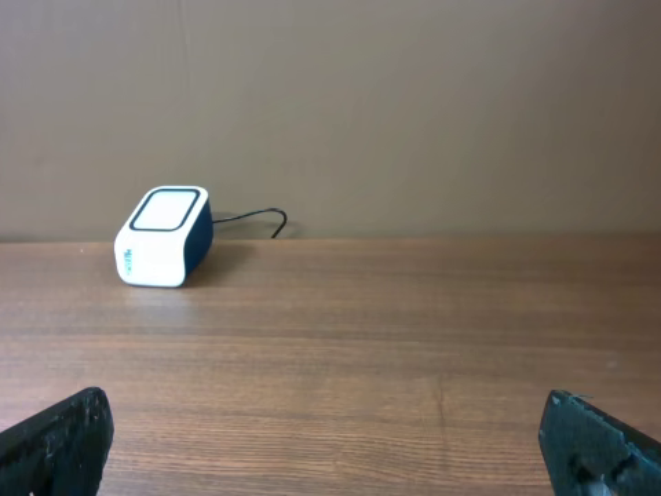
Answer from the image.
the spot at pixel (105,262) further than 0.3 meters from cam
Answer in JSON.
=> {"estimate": true}
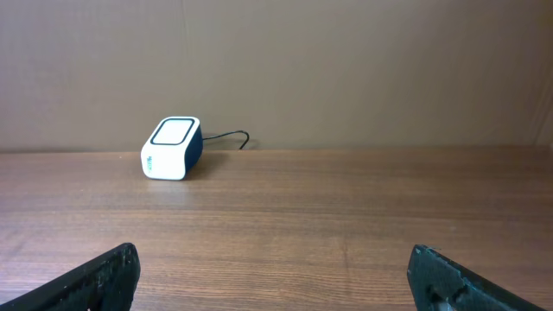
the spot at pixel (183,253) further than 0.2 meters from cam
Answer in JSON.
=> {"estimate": true}
